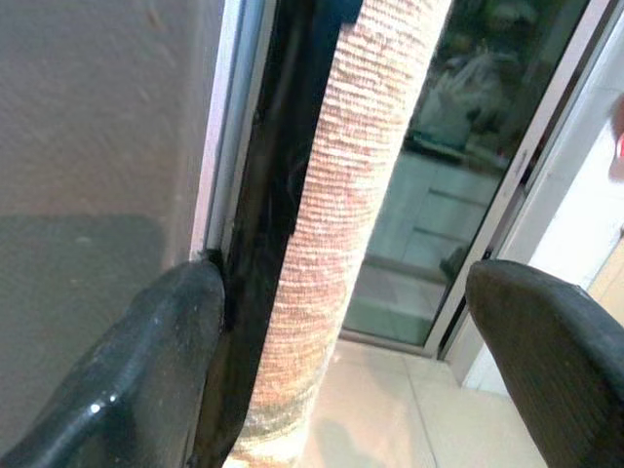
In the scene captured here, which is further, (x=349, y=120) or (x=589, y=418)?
(x=349, y=120)

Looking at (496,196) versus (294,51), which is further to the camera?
(496,196)

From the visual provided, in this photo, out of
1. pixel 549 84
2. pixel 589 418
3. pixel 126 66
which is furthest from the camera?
pixel 549 84

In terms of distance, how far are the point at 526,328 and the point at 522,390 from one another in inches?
0.50

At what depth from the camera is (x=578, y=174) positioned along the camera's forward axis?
1.055 metres

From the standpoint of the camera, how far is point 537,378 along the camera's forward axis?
0.073m

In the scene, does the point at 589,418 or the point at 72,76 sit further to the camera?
the point at 72,76

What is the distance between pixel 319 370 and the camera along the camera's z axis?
12.6cm

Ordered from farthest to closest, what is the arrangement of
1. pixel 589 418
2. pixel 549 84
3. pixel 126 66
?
pixel 549 84
pixel 126 66
pixel 589 418

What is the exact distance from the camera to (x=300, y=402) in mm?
128

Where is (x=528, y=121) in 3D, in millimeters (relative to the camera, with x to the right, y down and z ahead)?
(614, -316, 1121)

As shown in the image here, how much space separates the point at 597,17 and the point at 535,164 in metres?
0.391

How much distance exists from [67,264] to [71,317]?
0.049 ft

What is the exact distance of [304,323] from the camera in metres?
0.106

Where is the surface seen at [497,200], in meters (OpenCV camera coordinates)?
(0.555, -0.099, 1.188)

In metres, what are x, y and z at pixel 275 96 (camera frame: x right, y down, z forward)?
(-0.007, -0.026, 0.076)

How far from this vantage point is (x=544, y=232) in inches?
43.53

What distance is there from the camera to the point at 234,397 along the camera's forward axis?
0.102 meters

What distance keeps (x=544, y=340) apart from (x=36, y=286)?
0.120 m

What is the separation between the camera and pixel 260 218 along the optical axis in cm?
8.5

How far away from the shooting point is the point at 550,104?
3.614 feet

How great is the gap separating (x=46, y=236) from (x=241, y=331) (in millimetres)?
54
